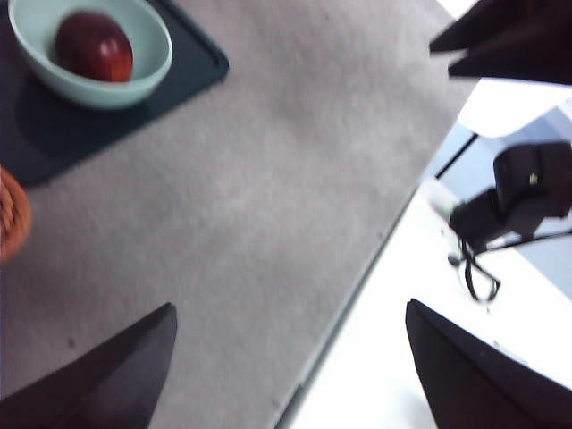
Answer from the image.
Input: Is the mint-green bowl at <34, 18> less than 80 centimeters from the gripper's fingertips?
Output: Yep
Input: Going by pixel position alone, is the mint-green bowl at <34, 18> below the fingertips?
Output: Nope
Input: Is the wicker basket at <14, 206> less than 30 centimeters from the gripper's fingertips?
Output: Yep
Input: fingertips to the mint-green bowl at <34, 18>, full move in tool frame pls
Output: Left: 21.7 centimeters, up: 10.7 centimeters and forward: 27.1 centimeters
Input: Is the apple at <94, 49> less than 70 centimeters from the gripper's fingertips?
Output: Yep
